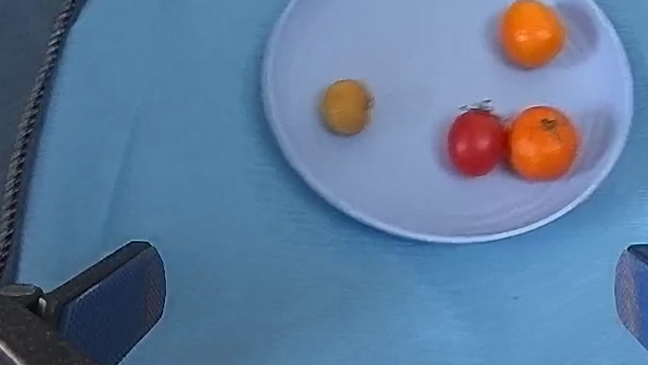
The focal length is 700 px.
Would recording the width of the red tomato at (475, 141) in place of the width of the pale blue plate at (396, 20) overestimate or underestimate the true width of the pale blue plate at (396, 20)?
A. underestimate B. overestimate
A. underestimate
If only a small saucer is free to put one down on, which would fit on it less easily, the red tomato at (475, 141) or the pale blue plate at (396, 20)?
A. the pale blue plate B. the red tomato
A. the pale blue plate
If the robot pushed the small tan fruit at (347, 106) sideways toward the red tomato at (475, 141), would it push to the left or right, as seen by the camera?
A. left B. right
B. right
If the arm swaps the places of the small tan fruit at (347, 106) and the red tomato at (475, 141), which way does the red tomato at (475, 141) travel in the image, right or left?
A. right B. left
B. left
